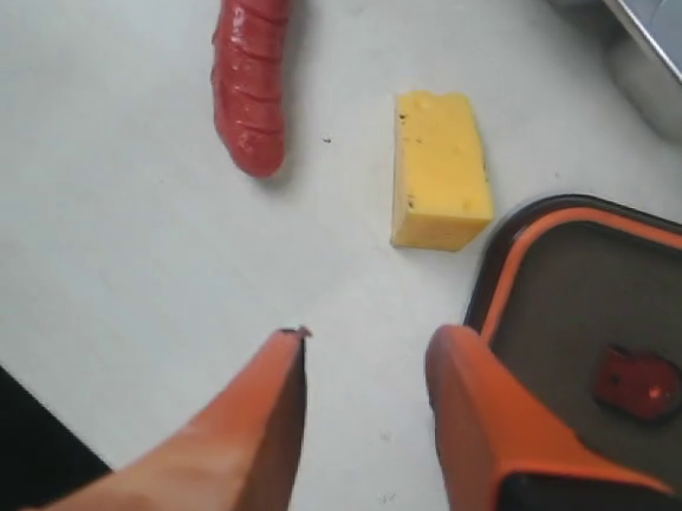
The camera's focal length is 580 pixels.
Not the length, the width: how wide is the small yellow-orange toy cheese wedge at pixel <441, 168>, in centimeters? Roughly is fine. 4 centimeters
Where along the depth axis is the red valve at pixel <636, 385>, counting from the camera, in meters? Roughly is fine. 0.27 meters
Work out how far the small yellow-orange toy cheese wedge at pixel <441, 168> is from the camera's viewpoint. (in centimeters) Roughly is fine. 23 centimeters
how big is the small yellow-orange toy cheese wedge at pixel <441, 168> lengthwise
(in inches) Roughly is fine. 3 inches
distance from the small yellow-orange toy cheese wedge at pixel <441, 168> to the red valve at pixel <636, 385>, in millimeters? 142 millimeters
